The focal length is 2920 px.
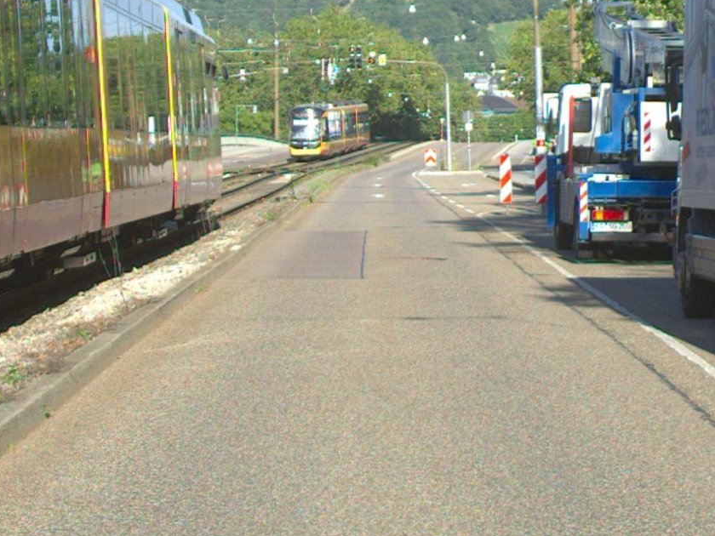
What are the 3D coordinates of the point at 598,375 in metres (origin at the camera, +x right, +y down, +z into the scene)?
(1.56, 0.69, 18.85)

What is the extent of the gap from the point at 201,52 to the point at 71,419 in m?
24.8

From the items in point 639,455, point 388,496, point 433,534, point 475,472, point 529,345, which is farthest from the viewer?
point 529,345

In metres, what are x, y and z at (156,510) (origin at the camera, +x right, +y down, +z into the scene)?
(-0.83, 0.99, 12.03)

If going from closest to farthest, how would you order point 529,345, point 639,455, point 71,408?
point 639,455 → point 71,408 → point 529,345

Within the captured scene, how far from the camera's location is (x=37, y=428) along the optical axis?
1454 centimetres

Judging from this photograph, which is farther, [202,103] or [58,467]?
[202,103]

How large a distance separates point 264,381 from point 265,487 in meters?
5.55

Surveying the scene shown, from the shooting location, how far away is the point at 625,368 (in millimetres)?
19388

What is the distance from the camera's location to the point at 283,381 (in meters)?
18.3

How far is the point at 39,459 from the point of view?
13843 mm

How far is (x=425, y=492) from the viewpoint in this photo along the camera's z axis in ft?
41.3

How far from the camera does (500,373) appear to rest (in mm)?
19002

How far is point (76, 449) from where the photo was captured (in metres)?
14.3

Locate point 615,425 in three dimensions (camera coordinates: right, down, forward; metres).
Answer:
(1.38, 0.84, 15.61)

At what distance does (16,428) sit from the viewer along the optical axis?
45.8 ft

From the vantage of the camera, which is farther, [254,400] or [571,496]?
[254,400]

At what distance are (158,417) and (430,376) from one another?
3.05 meters

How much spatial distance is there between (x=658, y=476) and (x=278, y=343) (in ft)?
28.3

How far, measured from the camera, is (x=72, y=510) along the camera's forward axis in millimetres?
11949

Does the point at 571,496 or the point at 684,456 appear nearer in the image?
the point at 571,496

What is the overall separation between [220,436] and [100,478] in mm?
1931

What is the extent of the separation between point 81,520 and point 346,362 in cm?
827
